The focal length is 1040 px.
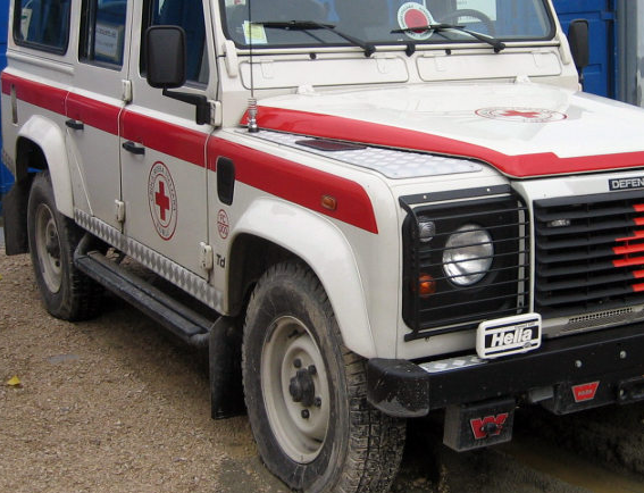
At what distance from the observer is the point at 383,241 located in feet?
10.5

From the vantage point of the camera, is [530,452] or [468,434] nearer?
[468,434]

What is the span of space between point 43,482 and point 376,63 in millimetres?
2197

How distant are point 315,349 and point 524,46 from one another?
1970 millimetres

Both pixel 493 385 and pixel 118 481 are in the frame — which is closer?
pixel 493 385

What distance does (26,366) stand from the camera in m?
5.64

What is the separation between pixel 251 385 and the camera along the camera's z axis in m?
4.14

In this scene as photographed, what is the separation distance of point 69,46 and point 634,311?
3611mm

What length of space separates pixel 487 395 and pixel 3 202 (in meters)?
4.36

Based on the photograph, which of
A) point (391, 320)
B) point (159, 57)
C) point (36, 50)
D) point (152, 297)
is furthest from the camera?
point (36, 50)

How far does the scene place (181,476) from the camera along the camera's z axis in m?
4.25

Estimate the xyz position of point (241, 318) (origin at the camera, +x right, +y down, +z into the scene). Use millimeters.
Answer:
(-333, 298, 4366)

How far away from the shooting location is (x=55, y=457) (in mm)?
4493

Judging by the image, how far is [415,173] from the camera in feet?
10.9

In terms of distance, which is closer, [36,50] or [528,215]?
[528,215]

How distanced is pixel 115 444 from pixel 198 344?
23.4 inches

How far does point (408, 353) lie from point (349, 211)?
1.62 feet

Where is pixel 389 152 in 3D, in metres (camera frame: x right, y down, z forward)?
(0.24, -0.33, 3.65)

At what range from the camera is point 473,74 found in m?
4.63

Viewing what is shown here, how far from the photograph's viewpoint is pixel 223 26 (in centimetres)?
429

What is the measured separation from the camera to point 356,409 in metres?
3.50

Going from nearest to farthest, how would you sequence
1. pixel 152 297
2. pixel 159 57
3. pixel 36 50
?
pixel 159 57
pixel 152 297
pixel 36 50

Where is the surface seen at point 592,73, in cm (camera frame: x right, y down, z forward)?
(295, -189, 1109)
